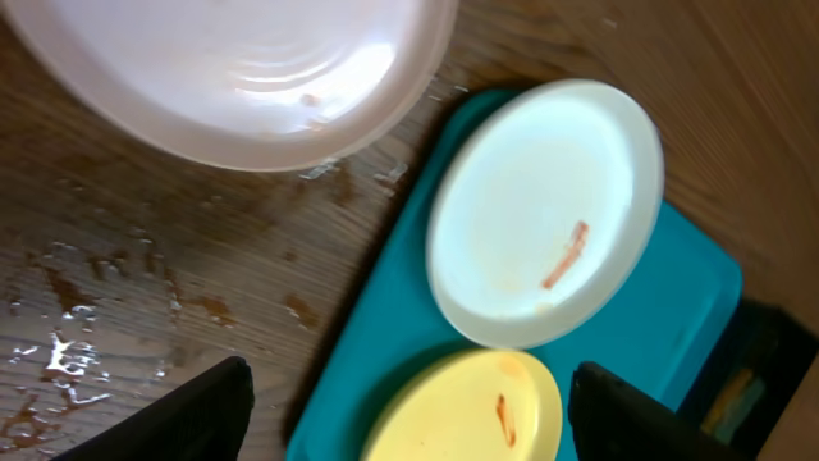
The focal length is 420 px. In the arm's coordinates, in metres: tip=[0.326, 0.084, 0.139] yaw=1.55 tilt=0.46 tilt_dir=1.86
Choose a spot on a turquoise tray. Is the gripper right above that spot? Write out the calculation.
Turquoise tray: pixel (385, 373)
Where the gripper would land: (289, 212)
Offset right in the picture ≈ 0.055 m
Offset up in the picture ≈ -0.120 m
Picture right, in the arm's axes = (cos(yaw), sin(yaw)) = (cos(1.55), sin(1.55)) = (0.021, 1.000)
Picture up, in the arm's axes = (-sin(yaw), cos(yaw)) = (-1.000, 0.021)
Move = offset right · picture right + offset up · picture up = 0.055 · (0.021, 1.000) + (-0.120) · (-1.000, 0.021) = (0.121, 0.052) m
Target = tip + move = (0.326, 0.084) + (0.121, 0.052) = (0.447, 0.136) m
Length of the move = √(0.121² + 0.052²) = 0.132 m
Lined up (within 0.02 m)? 0.132 ≥ 0.02, so no
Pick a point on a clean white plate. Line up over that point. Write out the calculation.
Clean white plate: pixel (232, 64)
Where the gripper would land: (289, 212)
Offset right in the picture ≈ -0.022 m
Offset up in the picture ≈ 0.075 m
Picture right, in the arm's axes = (cos(yaw), sin(yaw)) = (cos(1.55), sin(1.55)) = (0.021, 1.000)
Picture up, in the arm's axes = (-sin(yaw), cos(yaw)) = (-1.000, 0.021)
Move = offset right · picture right + offset up · picture up = -0.022 · (0.021, 1.000) + 0.075 · (-1.000, 0.021) = (-0.075, -0.020) m
Target = tip + move = (0.326, 0.084) + (-0.075, -0.020) = (0.251, 0.064) m
Length of the move = √((-0.075)² + (-0.020)²) = 0.078 m
Lined up before moving (within 0.02 m)? 0.078 ≥ 0.02, so no
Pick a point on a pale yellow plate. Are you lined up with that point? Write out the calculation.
Pale yellow plate: pixel (467, 410)
Where the gripper would land: (289, 212)
Offset right in the picture ≈ 0.120 m
Offset up in the picture ≈ -0.169 m
Picture right, in the arm's axes = (cos(yaw), sin(yaw)) = (cos(1.55), sin(1.55)) = (0.021, 1.000)
Picture up, in the arm's axes = (-sin(yaw), cos(yaw)) = (-1.000, 0.021)
Move = offset right · picture right + offset up · picture up = 0.120 · (0.021, 1.000) + (-0.169) · (-1.000, 0.021) = (0.172, 0.116) m
Target = tip + move = (0.326, 0.084) + (0.172, 0.116) = (0.498, 0.200) m
Length of the move = √(0.172² + 0.116²) = 0.207 m
Lined up (within 0.02 m)? 0.207 ≥ 0.02, so no
